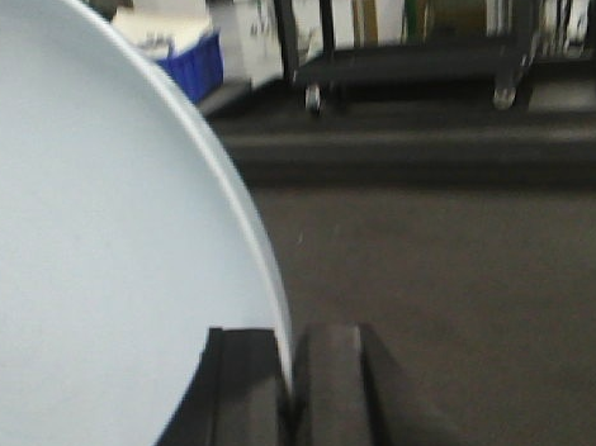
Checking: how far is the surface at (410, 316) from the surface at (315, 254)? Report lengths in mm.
The vector from the surface at (410, 316) to the surface at (315, 254) has a length of 203 mm.
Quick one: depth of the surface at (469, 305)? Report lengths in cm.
The surface at (469, 305) appears at a camera distance of 72.5 cm.
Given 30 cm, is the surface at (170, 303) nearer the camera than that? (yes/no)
Yes.
